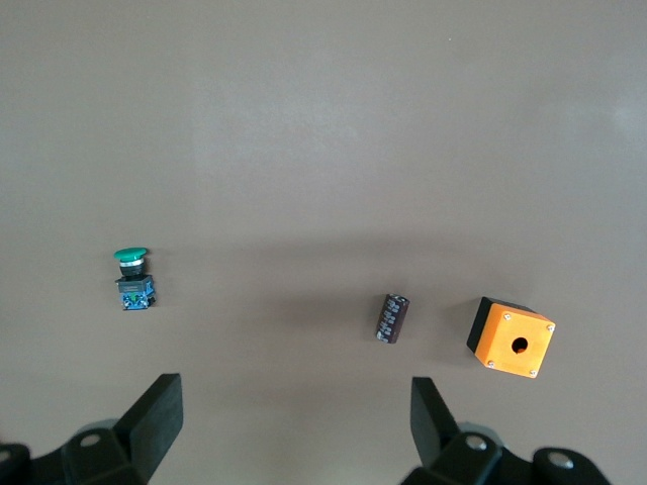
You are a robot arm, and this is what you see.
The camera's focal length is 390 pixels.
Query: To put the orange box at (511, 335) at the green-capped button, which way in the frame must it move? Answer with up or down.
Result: up
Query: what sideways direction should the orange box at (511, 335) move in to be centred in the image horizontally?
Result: left
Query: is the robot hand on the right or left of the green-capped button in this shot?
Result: right
